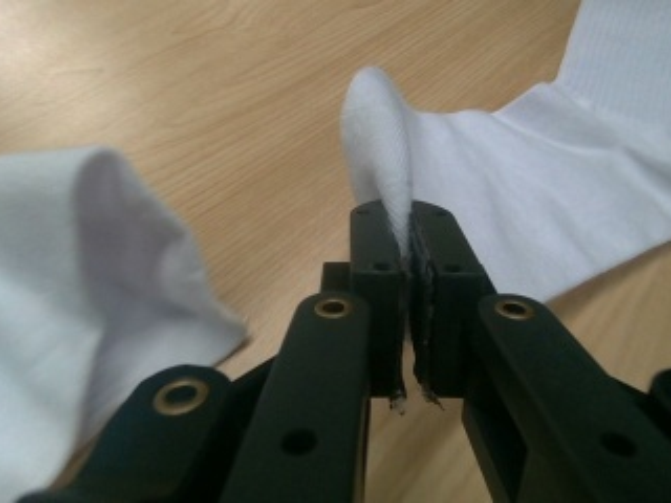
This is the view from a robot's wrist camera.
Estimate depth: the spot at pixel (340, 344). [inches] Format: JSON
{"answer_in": 2.6}

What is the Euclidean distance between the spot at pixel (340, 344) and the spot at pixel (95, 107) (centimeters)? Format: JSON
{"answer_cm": 18.2}

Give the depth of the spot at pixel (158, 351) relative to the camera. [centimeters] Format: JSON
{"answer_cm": 13.8}

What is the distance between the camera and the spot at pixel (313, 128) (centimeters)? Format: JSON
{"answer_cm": 19.1}

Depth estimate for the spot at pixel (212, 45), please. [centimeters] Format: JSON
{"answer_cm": 21.9}

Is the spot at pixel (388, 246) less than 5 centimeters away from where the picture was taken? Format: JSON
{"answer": false}

